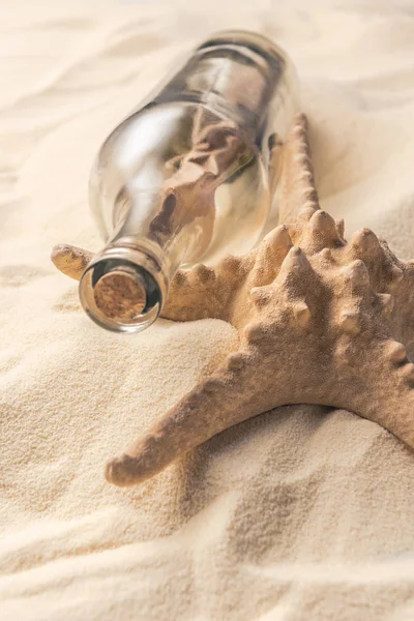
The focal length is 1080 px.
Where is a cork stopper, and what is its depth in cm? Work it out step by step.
Location: (120, 295)
Opposite edges: (97, 282), (143, 308)
Size in pixels = √((143 - 97)² + (308 - 282)²) = 53 px
Real size ≈ 1.8 cm
Depth = focal length · real size / size in pixels = 1080 · 1.8 / 53 = 36.7 cm
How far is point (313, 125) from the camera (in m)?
0.541
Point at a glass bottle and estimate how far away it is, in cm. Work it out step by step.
Location: (187, 176)
Opposite edges: (98, 323), (268, 39)
Size in pixels = √((268 - 98)² + (323 - 39)²) = 331 px
Real size ≈ 13.0 cm
Depth = focal length · real size / size in pixels = 1080 · 13.0 / 331 = 42.4 cm
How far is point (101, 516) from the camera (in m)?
0.346
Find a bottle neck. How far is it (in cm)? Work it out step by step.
Location: (124, 287)
Opposite edges: (96, 323), (151, 253)
Size in pixels = √((151 - 96)² + (323 - 253)²) = 89 px
Real size ≈ 2.9 cm
Depth = focal length · real size / size in pixels = 1080 · 2.9 / 89 = 35.2 cm
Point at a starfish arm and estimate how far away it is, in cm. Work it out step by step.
Location: (188, 424)
Opposite edges: (112, 482), (248, 375)
Size in pixels = √((248 - 112)² + (482 - 375)²) = 173 px
Real size ≈ 5.5 cm
Depth = focal length · real size / size in pixels = 1080 · 5.5 / 173 = 34.3 cm
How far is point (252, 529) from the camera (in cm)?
33.8
